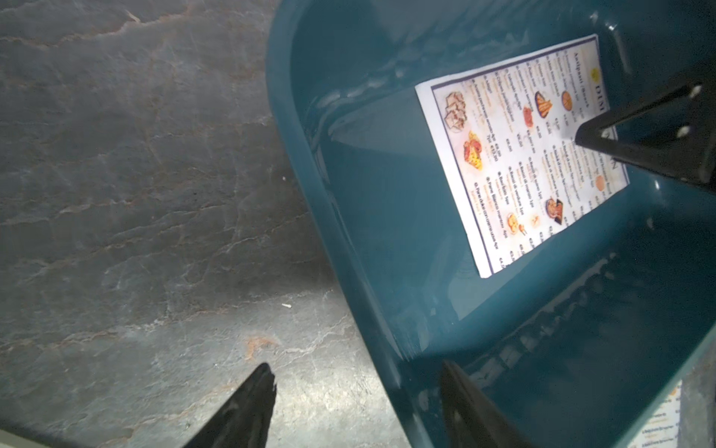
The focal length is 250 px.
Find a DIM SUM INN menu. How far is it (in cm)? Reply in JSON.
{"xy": [505, 112], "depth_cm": 19.6}
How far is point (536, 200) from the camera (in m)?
0.205
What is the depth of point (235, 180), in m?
0.144
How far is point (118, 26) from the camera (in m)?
0.129
